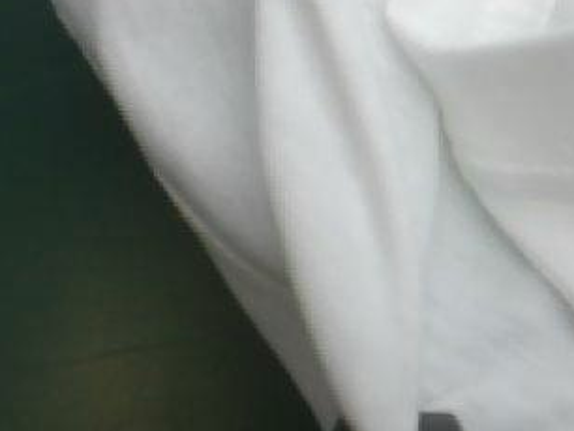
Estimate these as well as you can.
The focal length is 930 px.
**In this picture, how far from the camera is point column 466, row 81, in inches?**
about 5.5 in

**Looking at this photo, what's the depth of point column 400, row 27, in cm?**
about 14.2 cm

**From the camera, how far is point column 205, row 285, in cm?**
about 16.8 cm

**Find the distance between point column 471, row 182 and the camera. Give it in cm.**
about 14.6 cm

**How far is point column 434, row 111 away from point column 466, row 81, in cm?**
about 0.7 cm

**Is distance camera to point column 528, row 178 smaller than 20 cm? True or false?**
true

